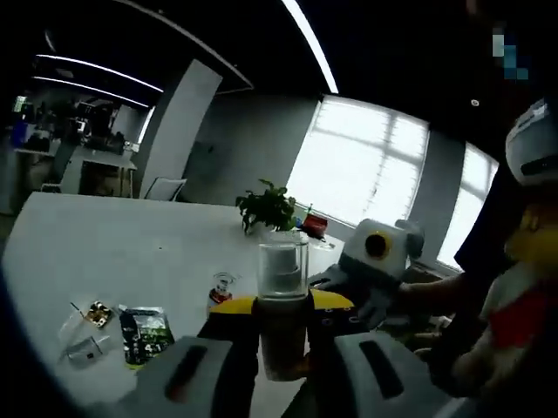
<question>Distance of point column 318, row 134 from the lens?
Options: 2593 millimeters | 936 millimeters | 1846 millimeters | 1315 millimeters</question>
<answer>2593 millimeters</answer>
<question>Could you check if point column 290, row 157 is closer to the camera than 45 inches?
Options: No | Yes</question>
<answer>No</answer>
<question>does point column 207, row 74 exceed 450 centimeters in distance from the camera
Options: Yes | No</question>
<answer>No</answer>
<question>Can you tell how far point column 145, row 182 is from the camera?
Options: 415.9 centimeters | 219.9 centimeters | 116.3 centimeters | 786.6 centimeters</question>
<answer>219.9 centimeters</answer>
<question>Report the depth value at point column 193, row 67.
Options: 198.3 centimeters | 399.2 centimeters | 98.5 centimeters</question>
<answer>198.3 centimeters</answer>
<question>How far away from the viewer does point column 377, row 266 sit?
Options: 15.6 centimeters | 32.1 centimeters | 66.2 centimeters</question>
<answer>15.6 centimeters</answer>
